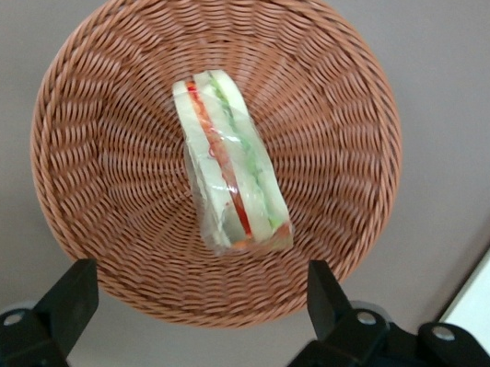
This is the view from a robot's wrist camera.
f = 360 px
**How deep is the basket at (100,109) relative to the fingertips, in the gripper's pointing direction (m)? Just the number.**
0.16

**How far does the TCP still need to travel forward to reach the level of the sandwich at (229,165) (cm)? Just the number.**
8

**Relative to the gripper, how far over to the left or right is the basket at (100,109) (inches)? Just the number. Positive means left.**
4

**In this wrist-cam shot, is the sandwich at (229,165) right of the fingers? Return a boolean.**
true

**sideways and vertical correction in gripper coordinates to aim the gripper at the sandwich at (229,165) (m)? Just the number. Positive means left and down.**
(-0.01, -0.03)

